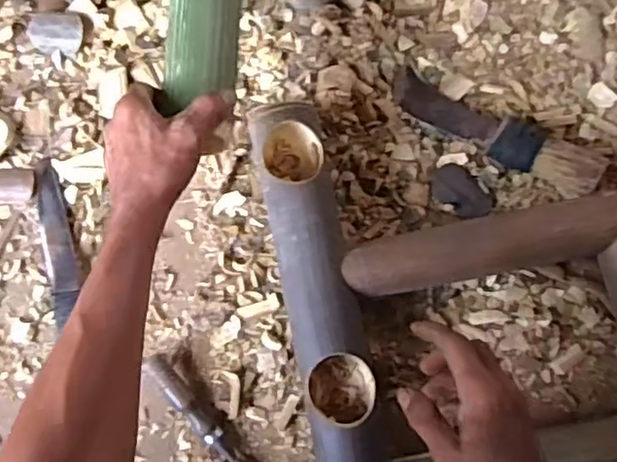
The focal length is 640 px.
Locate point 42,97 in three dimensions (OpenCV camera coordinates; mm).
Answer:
(-309, -154, 708)

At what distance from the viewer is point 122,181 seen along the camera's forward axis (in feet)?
1.574

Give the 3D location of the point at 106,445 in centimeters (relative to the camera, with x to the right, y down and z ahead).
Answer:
(-12.6, 13.3, 37.5)

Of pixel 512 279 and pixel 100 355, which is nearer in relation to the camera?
pixel 100 355

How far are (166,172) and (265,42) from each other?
1.027 feet

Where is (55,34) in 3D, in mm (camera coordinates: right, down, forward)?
(-294, -227, 718)

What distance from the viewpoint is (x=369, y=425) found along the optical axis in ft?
2.027

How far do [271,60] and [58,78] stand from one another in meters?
0.249

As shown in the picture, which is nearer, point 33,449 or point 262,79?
point 33,449

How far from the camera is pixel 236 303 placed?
0.678 metres

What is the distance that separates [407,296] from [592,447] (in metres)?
0.215

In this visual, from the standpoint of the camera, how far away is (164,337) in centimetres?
67.4

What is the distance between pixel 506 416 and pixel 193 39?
390 mm

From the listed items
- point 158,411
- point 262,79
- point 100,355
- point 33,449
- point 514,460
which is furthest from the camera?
point 262,79

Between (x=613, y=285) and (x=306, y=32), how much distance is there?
0.413 m

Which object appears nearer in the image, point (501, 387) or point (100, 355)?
point (100, 355)

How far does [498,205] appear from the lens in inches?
28.70

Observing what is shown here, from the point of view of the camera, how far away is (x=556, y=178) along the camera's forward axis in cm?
70.8

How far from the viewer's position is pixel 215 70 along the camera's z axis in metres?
0.547

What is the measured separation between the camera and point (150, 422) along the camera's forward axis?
0.651 m

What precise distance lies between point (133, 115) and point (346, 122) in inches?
11.35

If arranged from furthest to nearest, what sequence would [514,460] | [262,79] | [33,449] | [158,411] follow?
1. [262,79]
2. [158,411]
3. [514,460]
4. [33,449]

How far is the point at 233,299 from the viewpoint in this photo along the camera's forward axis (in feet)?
2.227
